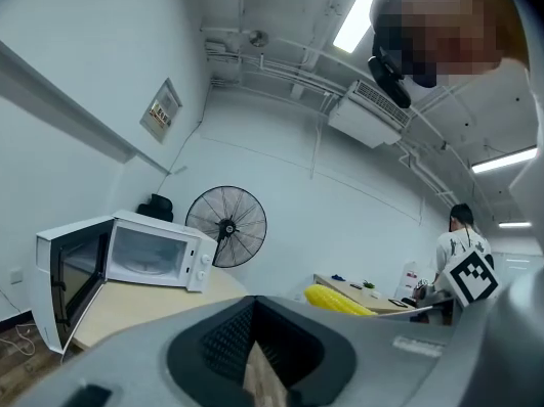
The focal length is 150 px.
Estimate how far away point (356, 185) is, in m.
2.061
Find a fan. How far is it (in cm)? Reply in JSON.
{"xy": [228, 215], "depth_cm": 144.9}
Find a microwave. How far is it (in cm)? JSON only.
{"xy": [123, 241], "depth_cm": 61.3}
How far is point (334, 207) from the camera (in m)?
2.033
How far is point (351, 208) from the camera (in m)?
2.054
